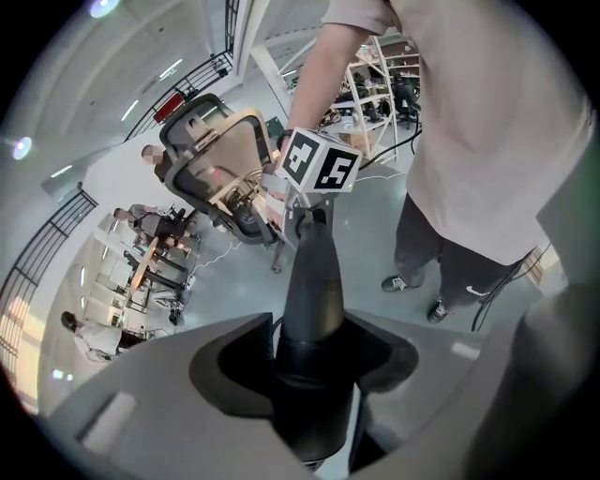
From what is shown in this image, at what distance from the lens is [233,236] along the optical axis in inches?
76.83

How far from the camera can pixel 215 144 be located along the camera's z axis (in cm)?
45.2

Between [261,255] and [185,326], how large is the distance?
1.526 metres

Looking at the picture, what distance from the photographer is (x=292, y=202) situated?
0.179 m

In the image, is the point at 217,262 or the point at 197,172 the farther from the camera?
the point at 217,262

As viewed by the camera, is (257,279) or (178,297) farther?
(178,297)

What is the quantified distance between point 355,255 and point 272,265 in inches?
27.39

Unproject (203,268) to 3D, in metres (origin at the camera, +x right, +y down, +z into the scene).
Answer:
(-1.496, 0.417, 1.888)

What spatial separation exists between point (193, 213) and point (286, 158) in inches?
193.29

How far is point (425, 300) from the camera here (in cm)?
68.4

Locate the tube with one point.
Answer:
(315, 282)

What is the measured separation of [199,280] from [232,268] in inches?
29.95

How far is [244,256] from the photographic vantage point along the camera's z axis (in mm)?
1607

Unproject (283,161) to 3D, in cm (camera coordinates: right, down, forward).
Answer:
(-2.4, -10.1, 16.5)

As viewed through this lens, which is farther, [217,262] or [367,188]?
[217,262]

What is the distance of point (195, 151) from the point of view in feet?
1.313

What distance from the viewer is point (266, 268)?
1.356 m

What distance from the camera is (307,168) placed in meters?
0.138
